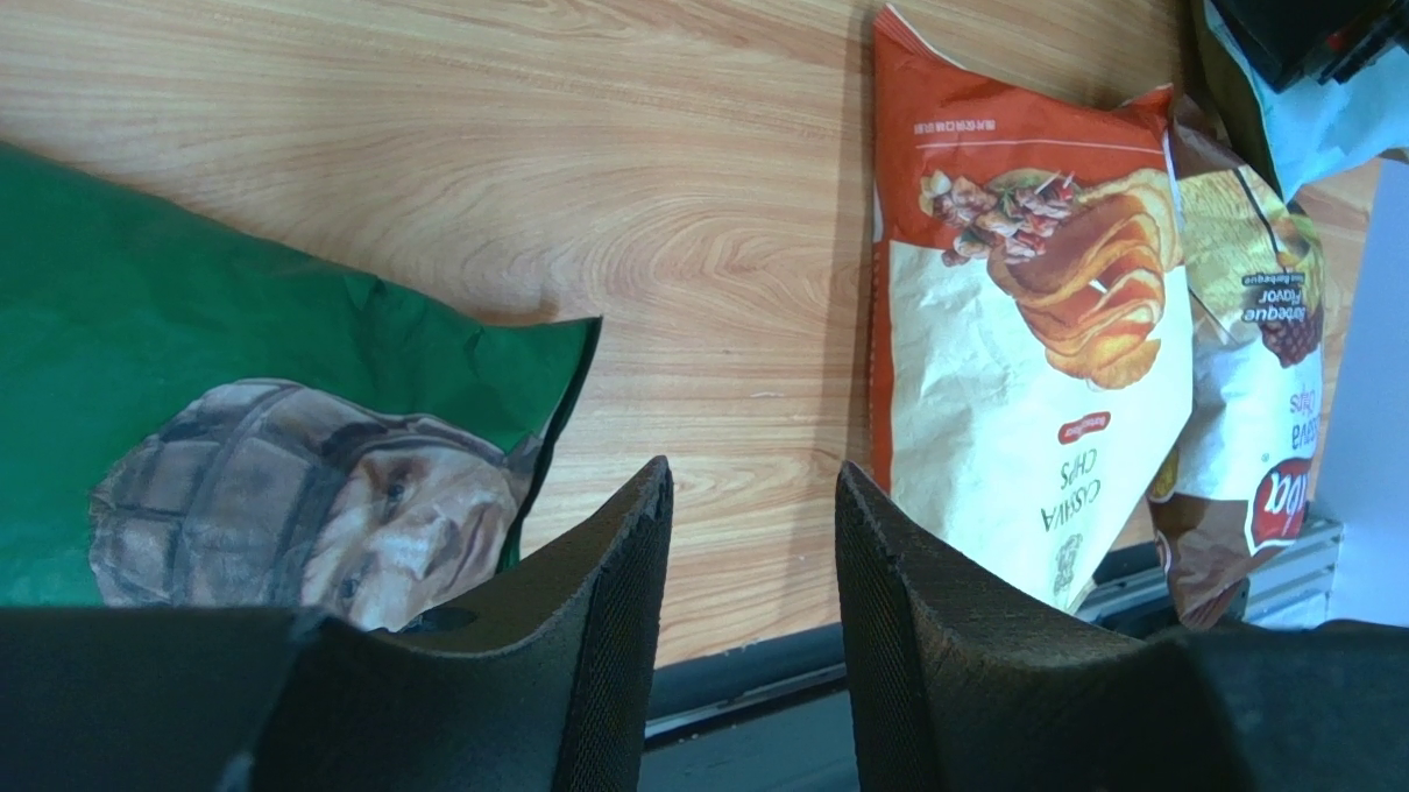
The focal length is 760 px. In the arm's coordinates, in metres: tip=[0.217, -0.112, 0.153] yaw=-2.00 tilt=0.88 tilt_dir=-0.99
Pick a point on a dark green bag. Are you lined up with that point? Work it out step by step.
Dark green bag: pixel (163, 306)
Spot straight below the gripper: (565, 391)
Offset right in the picture ≈ -0.098 m
Offset up in the picture ≈ 0.030 m
Picture right, in the arm's axes = (cos(yaw), sin(yaw)) = (cos(-2.00), sin(-2.00)) = (-0.416, -0.909)
Picture up, in the arm's axes = (-sin(yaw), cos(yaw)) = (0.909, -0.416)
Move = offset right × picture right + offset up × picture up = -0.098 × (-0.416, -0.909) + 0.030 × (0.909, -0.416) = (0.068, 0.077) m
Target = tip + move = (0.217, -0.112) + (0.068, 0.077) = (0.285, -0.035) m
Distance to move = √(0.068² + 0.077²) = 0.103 m
Lined up (within 0.02 m)? 0.103 ≥ 0.02, so no
